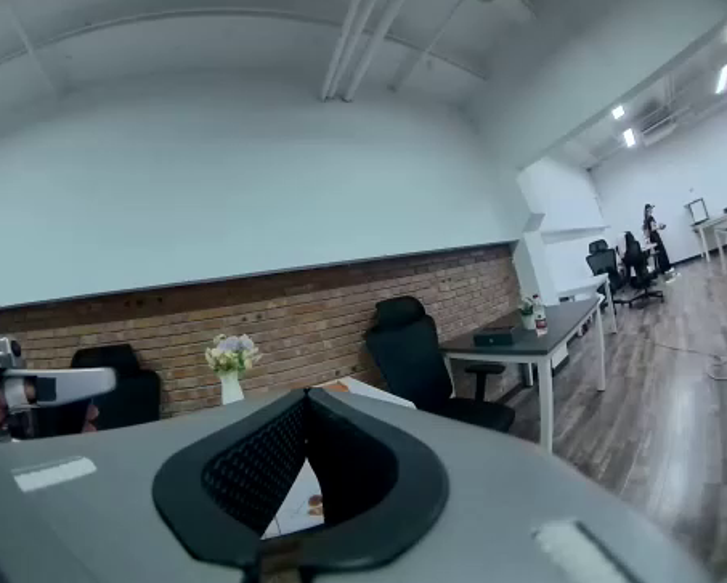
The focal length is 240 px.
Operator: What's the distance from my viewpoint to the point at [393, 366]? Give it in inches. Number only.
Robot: 55.3
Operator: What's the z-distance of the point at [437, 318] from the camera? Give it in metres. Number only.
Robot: 1.848
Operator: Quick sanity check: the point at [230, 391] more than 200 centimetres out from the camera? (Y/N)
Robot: N
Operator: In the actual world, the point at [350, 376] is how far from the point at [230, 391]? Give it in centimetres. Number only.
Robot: 77.0
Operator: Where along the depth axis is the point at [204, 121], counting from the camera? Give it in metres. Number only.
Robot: 1.116
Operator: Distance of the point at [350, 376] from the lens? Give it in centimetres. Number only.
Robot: 144.1
